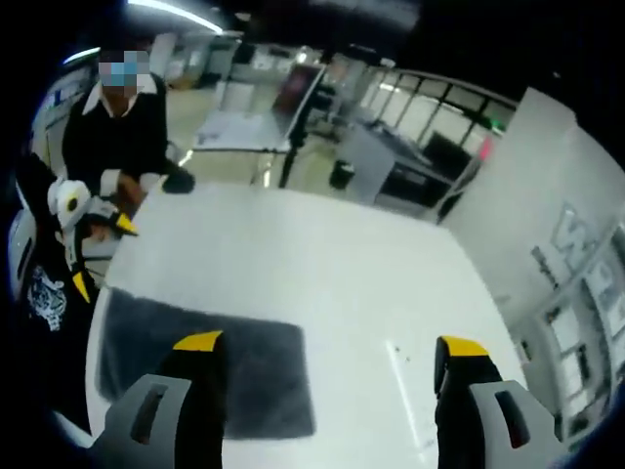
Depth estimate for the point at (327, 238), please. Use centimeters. approximately 51.4 cm
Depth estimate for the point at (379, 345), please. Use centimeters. approximately 35.6 cm
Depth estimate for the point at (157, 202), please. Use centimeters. approximately 37.9 cm
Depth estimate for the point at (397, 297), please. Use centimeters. approximately 46.2 cm
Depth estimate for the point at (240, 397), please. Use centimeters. approximately 20.2 cm
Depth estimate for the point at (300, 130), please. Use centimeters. approximately 59.5 cm
